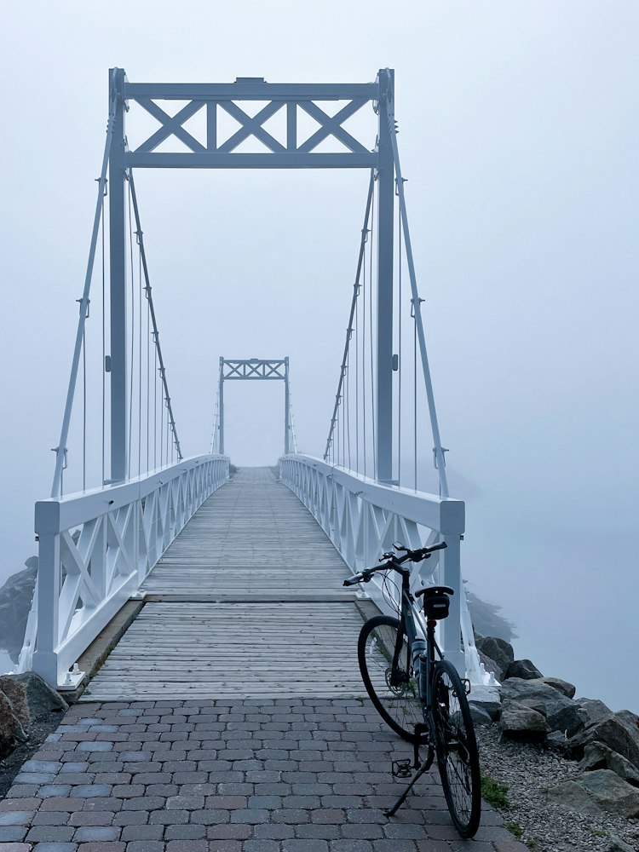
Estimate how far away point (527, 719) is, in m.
3.730
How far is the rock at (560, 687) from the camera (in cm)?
571.9
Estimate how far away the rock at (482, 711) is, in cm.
402.0
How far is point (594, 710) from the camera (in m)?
5.230
